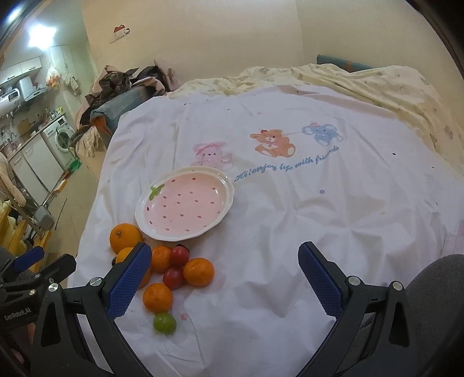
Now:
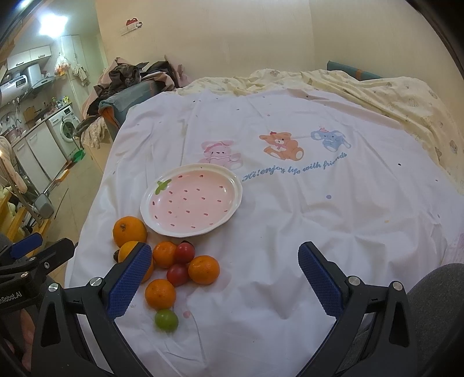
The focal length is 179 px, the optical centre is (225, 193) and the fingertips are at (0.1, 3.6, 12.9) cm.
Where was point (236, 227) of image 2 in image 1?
[230, 228]
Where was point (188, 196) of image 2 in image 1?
[181, 200]
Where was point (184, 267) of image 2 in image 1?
[179, 270]
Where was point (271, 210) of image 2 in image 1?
[264, 209]
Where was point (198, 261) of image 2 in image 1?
[192, 264]
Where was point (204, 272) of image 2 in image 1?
[199, 274]
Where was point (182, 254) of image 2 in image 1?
[177, 257]
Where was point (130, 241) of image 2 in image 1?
[127, 247]
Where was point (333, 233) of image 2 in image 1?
[328, 228]
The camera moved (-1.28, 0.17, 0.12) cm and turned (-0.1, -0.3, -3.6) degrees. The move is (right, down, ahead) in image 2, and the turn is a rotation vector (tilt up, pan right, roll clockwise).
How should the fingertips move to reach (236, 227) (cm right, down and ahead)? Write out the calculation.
Match in image 1: (230, 228)
Lens distortion: small
Corrected for the turn = (230, 228) rotated by (0.1, 0.3, 3.6) degrees = (229, 228)
Parallax in x = 229 − 236 = -7 px, too small to triangulate
Estimated depth ≈ 29.2 cm
Right of the camera = (x − centre x) × depth / focal length = (236 − 225) × 29.2 / 179 = 1.8 cm
Down from the camera = (y − centre y) × depth / focal length = (227 − 193) × 29.2 / 179 = 5.5 cm
From the fingertips = (right, down, depth) − fingertips = (1.8, 5.5, 29.2) − (0.1, 3.6, 12.9) = (1.7, 1.9, 16.3) cm
If I closed now, would that point be between the fingertips? no
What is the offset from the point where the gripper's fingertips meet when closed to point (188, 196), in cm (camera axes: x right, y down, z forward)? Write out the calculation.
Match in image 1: (181, 200)
Lens distortion: small
Corrected for the turn = (181, 200) rotated by (0.1, 0.3, 3.6) degrees = (182, 197)
Parallax in x = 182 − 188 = -6 px, too small to triangulate
Estimated depth ≈ 36.8 cm
Right of the camera ≈ -7.7 cm
Down from the camera ≈ 0.8 cm
From the fingertips = (right, down, depth) − fingertips = (-7.7, 0.8, 36.8) − (0.1, 3.6, 12.9) = (-7.8, -2.8, 23.9) cm
If I closed now, would that point be between the fingertips? no
